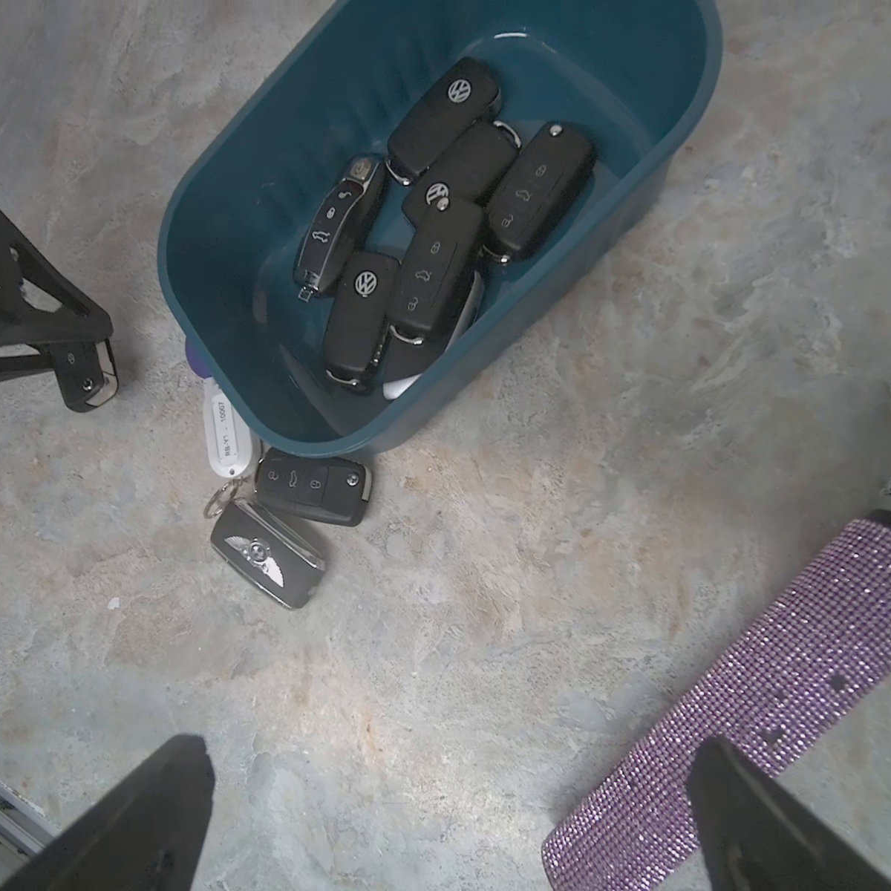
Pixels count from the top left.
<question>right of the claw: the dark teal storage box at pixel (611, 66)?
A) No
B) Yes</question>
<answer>B) Yes</answer>
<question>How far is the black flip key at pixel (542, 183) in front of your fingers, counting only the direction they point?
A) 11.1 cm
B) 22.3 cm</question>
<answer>B) 22.3 cm</answer>
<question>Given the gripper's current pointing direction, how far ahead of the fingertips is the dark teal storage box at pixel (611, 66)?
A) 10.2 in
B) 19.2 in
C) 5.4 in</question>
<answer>A) 10.2 in</answer>
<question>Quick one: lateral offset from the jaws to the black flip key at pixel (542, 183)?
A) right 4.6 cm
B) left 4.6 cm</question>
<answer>A) right 4.6 cm</answer>
